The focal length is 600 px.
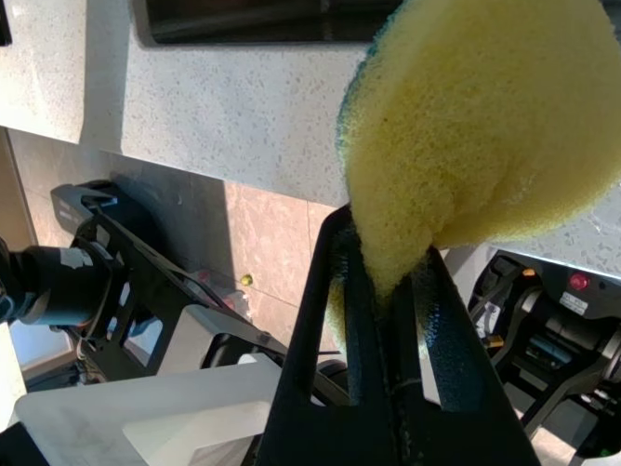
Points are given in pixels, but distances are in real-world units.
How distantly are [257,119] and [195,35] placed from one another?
0.544ft

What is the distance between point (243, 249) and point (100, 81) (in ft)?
4.957

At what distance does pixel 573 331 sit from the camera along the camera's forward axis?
102.0cm

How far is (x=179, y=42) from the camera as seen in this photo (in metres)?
0.517

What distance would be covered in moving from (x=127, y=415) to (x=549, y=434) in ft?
3.333

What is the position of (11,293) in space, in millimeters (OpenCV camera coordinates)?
(-300, 61, 601)

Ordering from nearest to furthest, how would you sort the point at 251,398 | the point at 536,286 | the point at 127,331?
the point at 251,398 → the point at 127,331 → the point at 536,286

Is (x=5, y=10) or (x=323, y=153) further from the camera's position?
(x=5, y=10)

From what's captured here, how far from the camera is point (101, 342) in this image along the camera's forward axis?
703 mm

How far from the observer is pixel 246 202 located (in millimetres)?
2009

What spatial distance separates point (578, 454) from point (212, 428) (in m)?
0.877

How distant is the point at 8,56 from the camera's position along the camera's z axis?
757 mm

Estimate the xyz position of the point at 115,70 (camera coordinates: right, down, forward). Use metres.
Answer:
(-0.183, -0.153, 0.570)

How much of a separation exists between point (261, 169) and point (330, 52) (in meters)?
0.111

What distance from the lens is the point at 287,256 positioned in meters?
1.934

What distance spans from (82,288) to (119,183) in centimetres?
205.2

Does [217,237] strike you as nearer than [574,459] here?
No

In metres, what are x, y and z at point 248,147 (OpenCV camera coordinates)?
(-0.046, -0.064, 0.452)

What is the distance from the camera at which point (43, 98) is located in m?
0.718

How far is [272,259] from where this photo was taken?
6.530 ft

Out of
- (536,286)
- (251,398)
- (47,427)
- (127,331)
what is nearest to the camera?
(47,427)

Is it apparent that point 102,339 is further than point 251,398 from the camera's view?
Yes

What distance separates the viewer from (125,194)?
8.284ft
